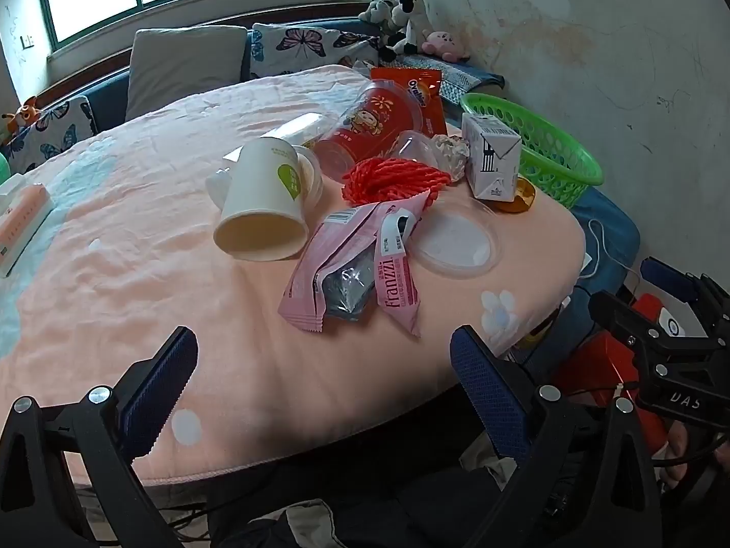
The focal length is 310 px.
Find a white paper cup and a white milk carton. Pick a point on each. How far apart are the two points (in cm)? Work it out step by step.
White paper cup: at (261, 226), depth ≈ 21.9 cm
White milk carton: at (493, 143), depth ≈ 23.1 cm
Difference in the image plane ≈ 20.3 cm
Depth difference = 23.1 − 21.9 = 1.2 cm
Total distance = √(difference in the image plane² + depth difference²) = √(20.3² + 1.2²) = 20.3 cm
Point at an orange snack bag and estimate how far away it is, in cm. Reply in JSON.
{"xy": [422, 83], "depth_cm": 30.5}
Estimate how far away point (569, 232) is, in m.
0.251
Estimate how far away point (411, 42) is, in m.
1.164
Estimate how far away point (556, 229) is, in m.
0.256
